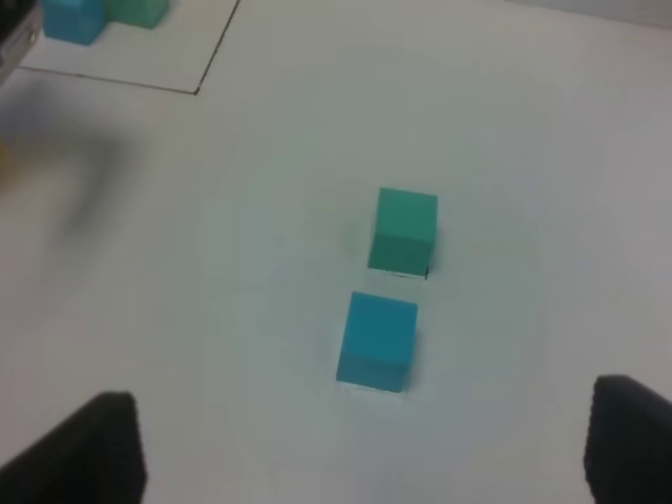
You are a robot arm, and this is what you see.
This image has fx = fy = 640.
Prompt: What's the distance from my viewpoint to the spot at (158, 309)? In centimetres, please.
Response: 40.2 cm

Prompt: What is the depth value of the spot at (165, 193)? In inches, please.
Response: 18.3 in

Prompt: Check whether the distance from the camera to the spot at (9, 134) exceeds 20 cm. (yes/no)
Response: Yes

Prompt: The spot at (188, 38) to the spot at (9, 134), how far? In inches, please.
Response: 7.2 in

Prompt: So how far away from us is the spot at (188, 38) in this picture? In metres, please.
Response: 0.585 m

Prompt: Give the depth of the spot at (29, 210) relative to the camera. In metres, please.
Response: 0.441 m

